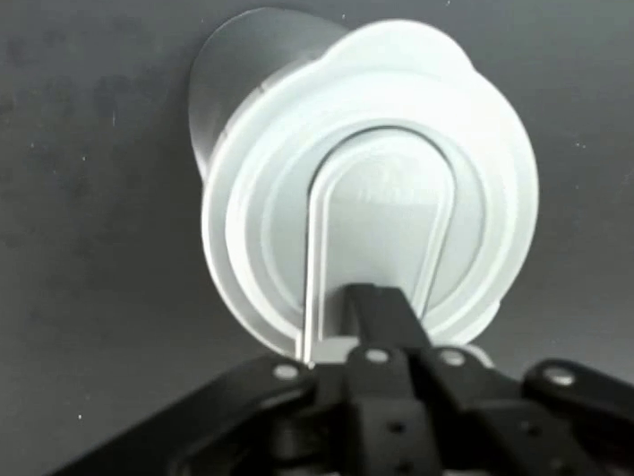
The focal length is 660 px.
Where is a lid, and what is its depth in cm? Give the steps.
Position in the image: (373, 178)
Opposite edges: (202, 212), (534, 166)
Span in pixels = √((534 - 202)² + (212 - 166)²) = 335 px
Real span ≈ 8.7 cm
Distance = focal length · real span / span in pixels = 660 · 8.7 / 335 = 17.1 cm
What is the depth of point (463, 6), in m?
0.383
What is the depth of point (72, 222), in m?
0.409
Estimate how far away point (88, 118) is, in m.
0.386
